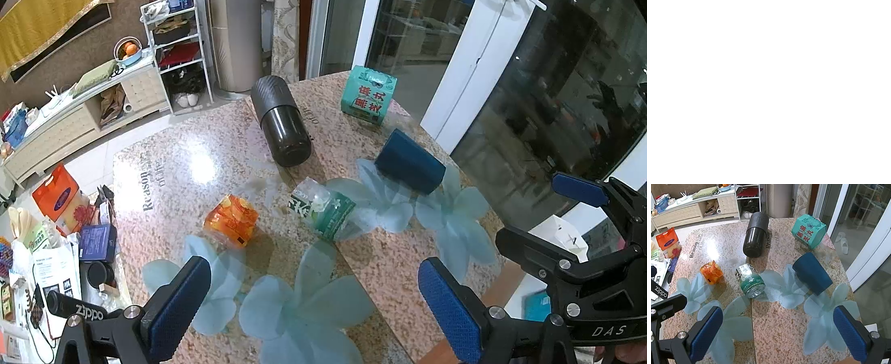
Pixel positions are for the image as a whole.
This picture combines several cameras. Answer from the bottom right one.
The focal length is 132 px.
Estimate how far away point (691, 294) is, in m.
0.363
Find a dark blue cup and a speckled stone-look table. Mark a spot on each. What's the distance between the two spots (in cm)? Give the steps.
Dark blue cup: pixel (812, 273), depth ≈ 35.5 cm
Speckled stone-look table: pixel (777, 338), depth ≈ 31.1 cm
Difference in the image plane ≈ 19.2 cm
Depth difference = 35.5 - 31.1 = 4.4 cm
Total distance = √(difference in the image plane² + depth difference²) = √(19.2² + 4.4²) = 19.7 cm
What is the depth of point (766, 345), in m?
0.298
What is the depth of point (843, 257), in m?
1.460
